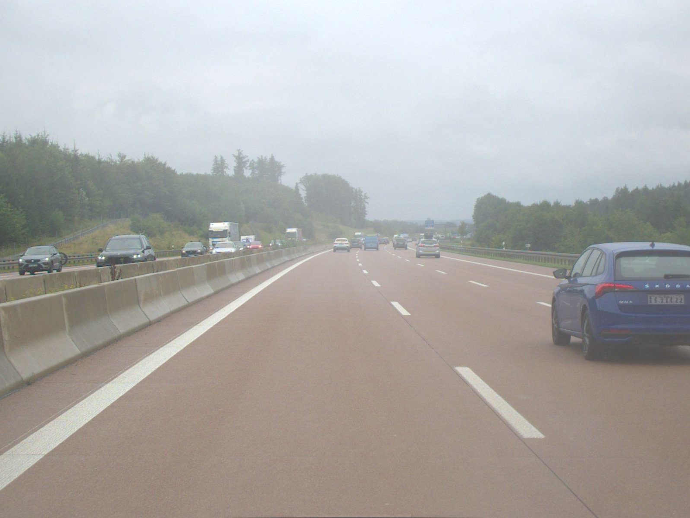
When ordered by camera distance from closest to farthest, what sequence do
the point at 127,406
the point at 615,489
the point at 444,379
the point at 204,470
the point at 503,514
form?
the point at 503,514 → the point at 615,489 → the point at 204,470 → the point at 127,406 → the point at 444,379

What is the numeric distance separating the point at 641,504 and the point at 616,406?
5093 millimetres

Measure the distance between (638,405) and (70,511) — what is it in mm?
6827

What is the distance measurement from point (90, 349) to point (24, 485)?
9.11m

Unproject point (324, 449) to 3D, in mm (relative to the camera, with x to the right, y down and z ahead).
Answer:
(-143, 1341, 10495)

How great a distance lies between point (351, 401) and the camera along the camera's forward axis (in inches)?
535

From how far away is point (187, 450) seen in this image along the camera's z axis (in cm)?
1046

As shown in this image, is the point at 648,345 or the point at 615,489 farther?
the point at 648,345

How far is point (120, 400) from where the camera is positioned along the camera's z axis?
1360 cm

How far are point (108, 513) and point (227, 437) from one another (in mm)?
3099

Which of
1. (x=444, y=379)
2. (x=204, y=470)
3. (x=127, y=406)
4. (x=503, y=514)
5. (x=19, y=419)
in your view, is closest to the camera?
(x=503, y=514)

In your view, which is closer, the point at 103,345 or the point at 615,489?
the point at 615,489

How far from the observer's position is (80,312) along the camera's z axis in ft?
60.7

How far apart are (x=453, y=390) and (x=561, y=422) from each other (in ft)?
8.31

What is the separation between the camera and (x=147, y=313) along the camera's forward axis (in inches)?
939

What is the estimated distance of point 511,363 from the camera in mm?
17897

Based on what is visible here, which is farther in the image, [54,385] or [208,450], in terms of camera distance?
[54,385]

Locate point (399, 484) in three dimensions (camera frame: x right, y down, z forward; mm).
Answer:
(337, 1382, 9121)

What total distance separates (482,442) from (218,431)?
2.04 m

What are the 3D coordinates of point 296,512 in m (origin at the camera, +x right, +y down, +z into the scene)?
(-0.27, 1.40, 8.22)

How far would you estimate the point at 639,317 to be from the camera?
53.2 feet

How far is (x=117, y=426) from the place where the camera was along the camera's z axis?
1174 cm

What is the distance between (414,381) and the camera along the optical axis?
50.8 feet
